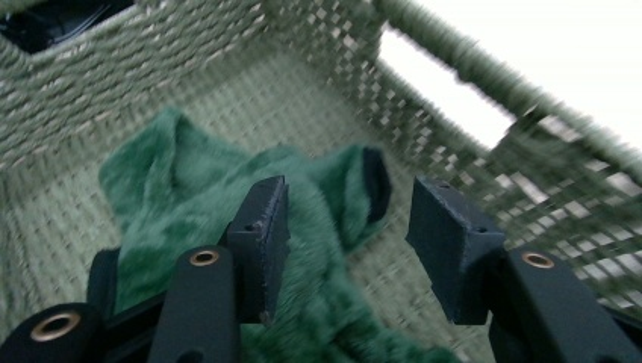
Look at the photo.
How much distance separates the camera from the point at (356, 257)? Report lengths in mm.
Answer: 209 millimetres, roughly.
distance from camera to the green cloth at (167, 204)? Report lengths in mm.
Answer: I'd estimate 212 millimetres.
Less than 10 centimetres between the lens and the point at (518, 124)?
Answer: no
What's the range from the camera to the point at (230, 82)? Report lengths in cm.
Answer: About 27.8 centimetres from the camera.
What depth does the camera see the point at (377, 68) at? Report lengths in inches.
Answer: Depth: 7.6 inches.
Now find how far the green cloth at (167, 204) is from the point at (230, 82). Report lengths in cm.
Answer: My estimate is 12.2 centimetres.
